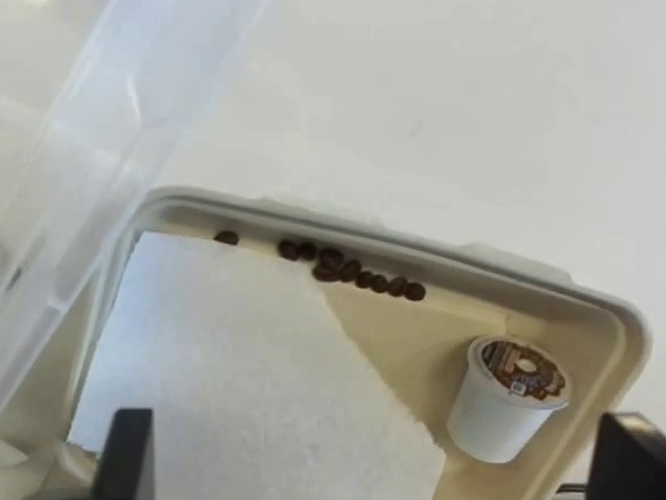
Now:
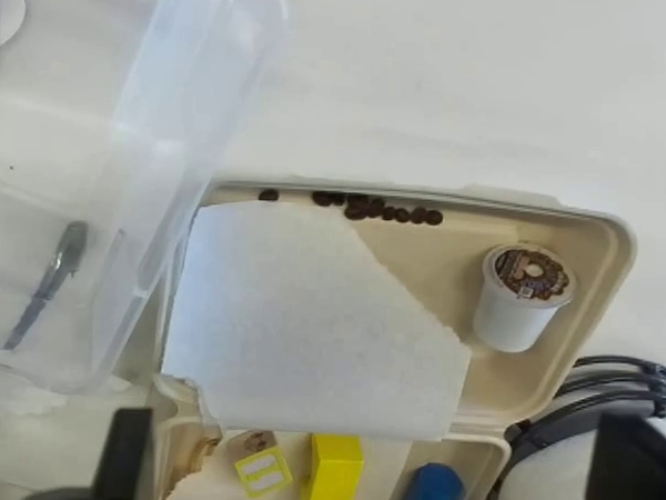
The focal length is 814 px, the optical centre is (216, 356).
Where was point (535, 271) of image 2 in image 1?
[528, 366]
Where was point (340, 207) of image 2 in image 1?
[309, 263]
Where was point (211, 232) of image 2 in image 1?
[153, 270]
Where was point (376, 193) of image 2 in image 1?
[359, 245]
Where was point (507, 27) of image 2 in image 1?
[522, 76]
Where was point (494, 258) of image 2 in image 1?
[480, 347]
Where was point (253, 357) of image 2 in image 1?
[184, 434]
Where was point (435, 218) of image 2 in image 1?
[416, 292]
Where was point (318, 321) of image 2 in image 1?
[267, 399]
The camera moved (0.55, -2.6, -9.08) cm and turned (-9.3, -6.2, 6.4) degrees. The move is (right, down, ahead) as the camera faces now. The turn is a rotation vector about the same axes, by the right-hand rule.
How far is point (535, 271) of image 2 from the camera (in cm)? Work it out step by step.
In image 1: (528, 366)
Lens distortion: small
Corrected for the turn = (528, 366) rotated by (9.3, 6.2, -6.4) degrees = (631, 188)
Parallax in x = 631 − 535 = 96 px
Pixels from centre = 631 − 216 = 415 px
Depth = (focal length × move right − pixels from centre × move ahead) ÷ parallax = (814 × 0.55 − 415 × (-9.08)) ÷ 96 = (447.7 − (-3768.2)) ÷ 96 = 4215.9 ÷ 96 = 43.9 cm
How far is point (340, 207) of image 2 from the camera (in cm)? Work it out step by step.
In image 1: (309, 263)
Lens distortion: small
Corrected for the turn = (309, 263) rotated by (9.3, 6.2, -6.4) degrees = (385, 107)
Parallax in y = 107 − 207 = -100 px
Pixels from centre = 107 − 356 = -249 px
Depth = (focal length × move down − pixels from centre × move ahead) ÷ parallax = (814 × (-2.6) − (-249) × (-9.08)) ÷ (-100) = (-2116.4 − 2260.92) ÷ (-100) = -4377.32 ÷ (-100) = 43.8 cm
